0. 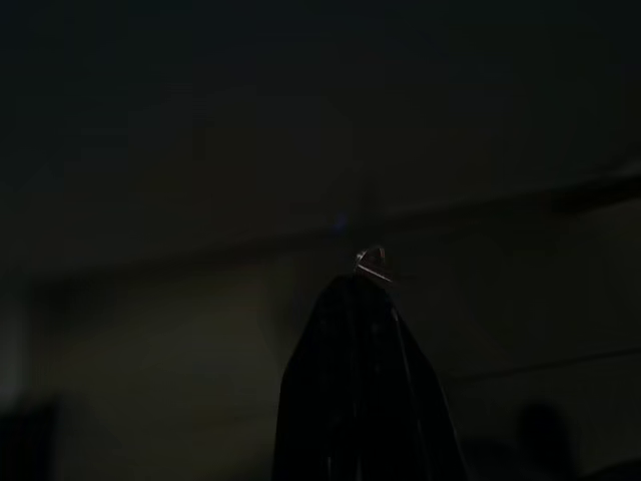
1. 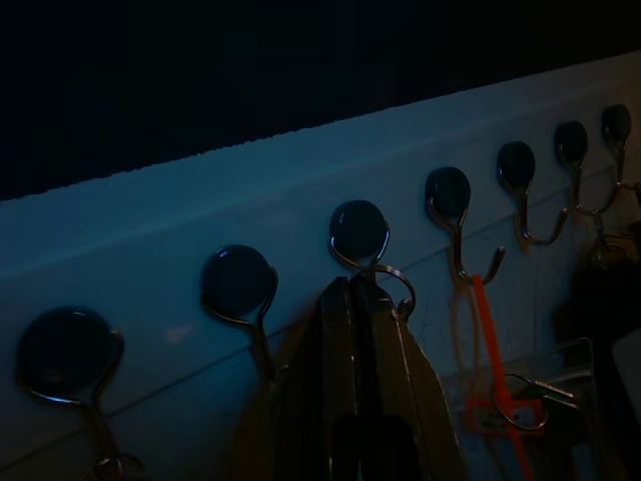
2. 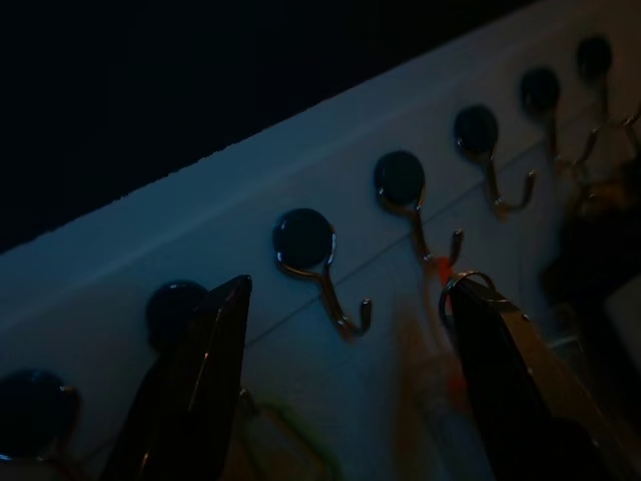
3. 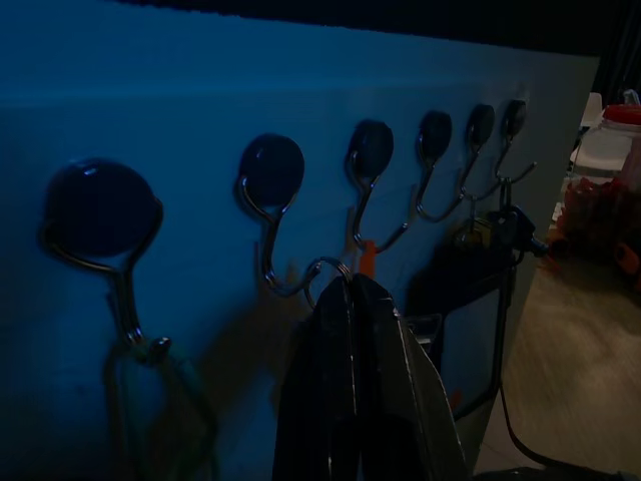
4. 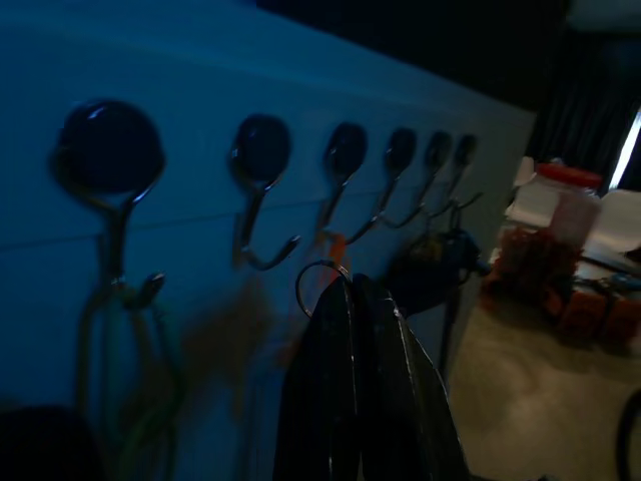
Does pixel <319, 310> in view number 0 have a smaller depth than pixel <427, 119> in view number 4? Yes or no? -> Yes.
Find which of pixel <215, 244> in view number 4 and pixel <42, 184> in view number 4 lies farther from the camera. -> Pixel <215, 244> in view number 4.
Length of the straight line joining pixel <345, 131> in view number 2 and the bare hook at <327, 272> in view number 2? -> 48 millimetres.
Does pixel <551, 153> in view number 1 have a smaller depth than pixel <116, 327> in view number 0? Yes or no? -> Yes.
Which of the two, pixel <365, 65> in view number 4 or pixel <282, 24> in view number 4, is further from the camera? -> Pixel <365, 65> in view number 4.
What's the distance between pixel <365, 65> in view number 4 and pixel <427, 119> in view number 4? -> 61 millimetres.
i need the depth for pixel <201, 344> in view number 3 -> 110 millimetres.
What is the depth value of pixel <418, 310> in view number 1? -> 144 millimetres.
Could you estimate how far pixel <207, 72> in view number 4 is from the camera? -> 96 millimetres.
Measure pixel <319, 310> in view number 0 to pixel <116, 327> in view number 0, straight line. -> 950 millimetres.
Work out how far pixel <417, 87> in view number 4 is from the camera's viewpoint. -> 178 millimetres.
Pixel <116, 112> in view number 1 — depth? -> 102 millimetres.
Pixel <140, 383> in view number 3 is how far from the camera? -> 99 millimetres.
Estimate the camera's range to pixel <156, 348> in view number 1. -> 102 millimetres.
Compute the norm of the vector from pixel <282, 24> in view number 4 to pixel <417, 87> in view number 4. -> 87 millimetres.
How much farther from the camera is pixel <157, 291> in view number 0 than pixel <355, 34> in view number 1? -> 710 millimetres.
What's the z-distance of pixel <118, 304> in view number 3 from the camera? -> 88 millimetres.
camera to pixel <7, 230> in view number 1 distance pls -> 90 millimetres.
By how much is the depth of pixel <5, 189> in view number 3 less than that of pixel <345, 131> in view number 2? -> 68 millimetres.
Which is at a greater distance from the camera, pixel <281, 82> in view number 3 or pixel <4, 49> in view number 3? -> Pixel <281, 82> in view number 3.
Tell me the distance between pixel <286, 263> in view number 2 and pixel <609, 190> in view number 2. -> 147 millimetres.
